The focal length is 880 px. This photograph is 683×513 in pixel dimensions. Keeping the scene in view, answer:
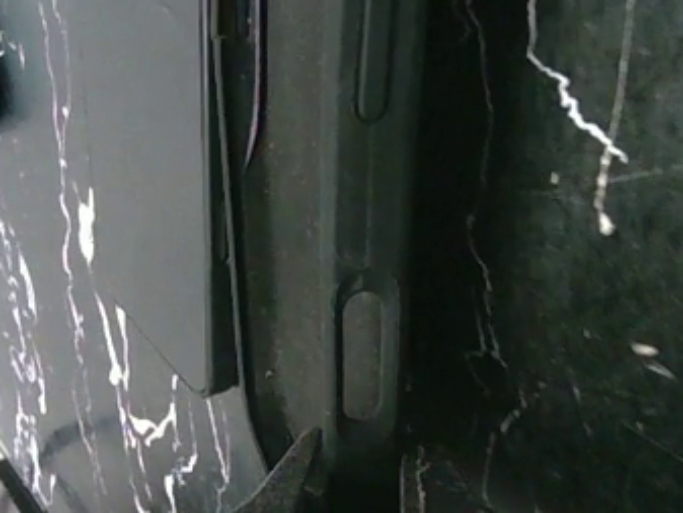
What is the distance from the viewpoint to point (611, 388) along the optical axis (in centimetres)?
12.0

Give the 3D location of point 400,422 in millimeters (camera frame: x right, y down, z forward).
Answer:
(9, 26, 135)

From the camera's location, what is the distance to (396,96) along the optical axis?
0.13 metres

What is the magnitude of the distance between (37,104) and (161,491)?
133mm

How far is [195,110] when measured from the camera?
0.20 m

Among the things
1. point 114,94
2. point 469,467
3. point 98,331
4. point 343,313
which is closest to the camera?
point 343,313

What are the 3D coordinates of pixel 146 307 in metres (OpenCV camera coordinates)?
(-0.054, 0.015, 0.253)

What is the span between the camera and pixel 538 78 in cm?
12.1

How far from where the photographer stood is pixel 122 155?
24.4 centimetres

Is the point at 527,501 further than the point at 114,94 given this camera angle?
No

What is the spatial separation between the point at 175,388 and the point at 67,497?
0.573 feet

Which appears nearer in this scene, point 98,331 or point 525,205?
point 525,205

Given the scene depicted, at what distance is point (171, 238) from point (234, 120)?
50 mm

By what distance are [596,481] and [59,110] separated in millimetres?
216

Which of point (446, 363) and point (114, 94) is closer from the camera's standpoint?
point (446, 363)

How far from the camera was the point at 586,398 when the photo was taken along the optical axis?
0.409 feet

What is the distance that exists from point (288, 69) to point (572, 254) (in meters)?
0.07

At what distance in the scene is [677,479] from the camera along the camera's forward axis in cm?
11.4

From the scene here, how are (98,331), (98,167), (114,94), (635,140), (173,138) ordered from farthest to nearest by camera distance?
(98,331), (98,167), (114,94), (173,138), (635,140)

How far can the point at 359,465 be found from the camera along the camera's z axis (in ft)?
0.44

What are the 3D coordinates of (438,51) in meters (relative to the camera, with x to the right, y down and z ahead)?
(0.015, -0.031, 0.136)

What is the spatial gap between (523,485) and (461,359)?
2.3 centimetres

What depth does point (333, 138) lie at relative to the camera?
0.420 ft
